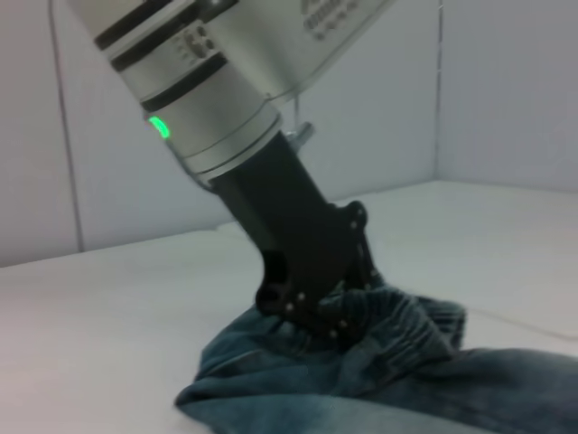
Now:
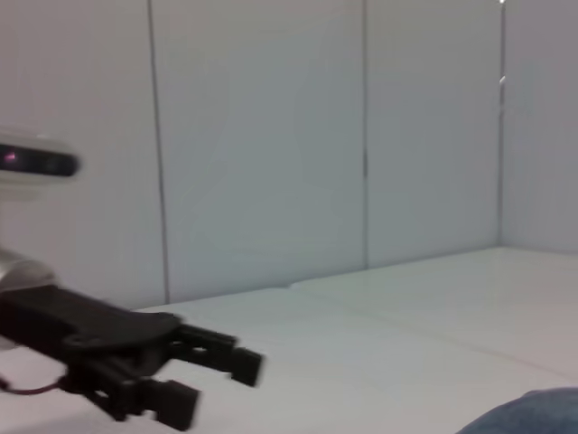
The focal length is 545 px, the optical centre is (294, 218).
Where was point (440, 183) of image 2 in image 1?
[375, 117]
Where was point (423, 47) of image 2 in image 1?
out of view
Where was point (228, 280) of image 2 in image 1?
[148, 224]
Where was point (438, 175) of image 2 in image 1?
[373, 108]
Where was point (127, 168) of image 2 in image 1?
[20, 101]
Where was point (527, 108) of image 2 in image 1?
[465, 36]
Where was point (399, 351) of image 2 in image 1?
hidden
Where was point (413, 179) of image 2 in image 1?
[347, 112]
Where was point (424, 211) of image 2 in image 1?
[359, 145]
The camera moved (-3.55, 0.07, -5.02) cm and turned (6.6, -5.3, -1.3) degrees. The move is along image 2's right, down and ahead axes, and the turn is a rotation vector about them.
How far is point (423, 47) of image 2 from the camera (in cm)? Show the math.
In image 1: out of view, so can't triangulate
Estimated depth ~ 102.9 cm
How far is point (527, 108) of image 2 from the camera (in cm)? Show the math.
In image 1: (465, 36)
Lens distortion: small
Without the rotation = (465, 36) rotated by (-6.6, 5.3, 1.3) degrees = (519, 103)
Disparity in x = 519 - 527 = -8 px, too small to triangulate
Estimated depth ~ 115.8 cm
